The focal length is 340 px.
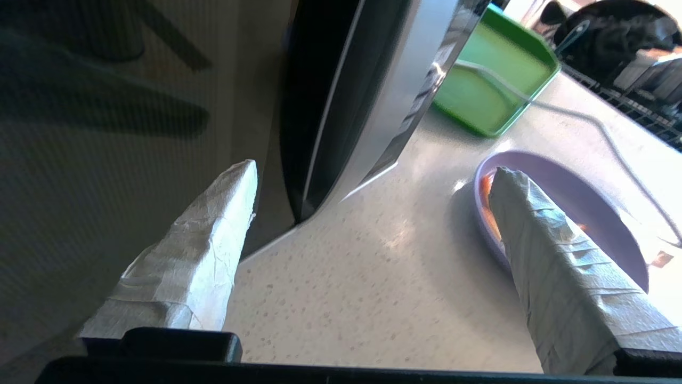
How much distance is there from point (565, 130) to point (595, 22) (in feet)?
2.672

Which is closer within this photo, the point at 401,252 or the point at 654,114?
the point at 401,252

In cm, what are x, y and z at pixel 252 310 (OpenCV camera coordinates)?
(-6.1, 7.9, 23.2)

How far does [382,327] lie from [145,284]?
0.681 feet

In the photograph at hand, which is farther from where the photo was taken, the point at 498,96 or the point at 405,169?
the point at 498,96

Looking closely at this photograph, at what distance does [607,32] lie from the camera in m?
1.031

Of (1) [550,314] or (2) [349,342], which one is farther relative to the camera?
(2) [349,342]

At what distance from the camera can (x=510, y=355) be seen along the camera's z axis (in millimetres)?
270

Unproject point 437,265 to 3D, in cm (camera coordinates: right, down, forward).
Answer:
(8.3, 6.3, 30.2)

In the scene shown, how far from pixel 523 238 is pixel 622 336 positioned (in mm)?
40

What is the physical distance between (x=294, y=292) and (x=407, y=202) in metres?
0.145

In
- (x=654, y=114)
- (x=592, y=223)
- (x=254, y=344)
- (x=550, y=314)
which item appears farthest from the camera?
(x=654, y=114)

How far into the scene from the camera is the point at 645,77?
102.4 centimetres

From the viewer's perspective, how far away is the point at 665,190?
536 mm

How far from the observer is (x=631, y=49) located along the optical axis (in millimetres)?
1012

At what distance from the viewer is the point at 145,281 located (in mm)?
76

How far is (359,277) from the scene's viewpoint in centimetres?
27.0

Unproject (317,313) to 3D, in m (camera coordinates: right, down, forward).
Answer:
(-0.018, 0.085, 0.244)

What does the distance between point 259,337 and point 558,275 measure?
0.624ft

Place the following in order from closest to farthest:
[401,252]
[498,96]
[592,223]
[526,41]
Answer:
[401,252]
[592,223]
[498,96]
[526,41]

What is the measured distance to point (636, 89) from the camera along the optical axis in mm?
1050

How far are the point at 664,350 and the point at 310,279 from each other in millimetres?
212

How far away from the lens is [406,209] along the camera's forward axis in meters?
0.329
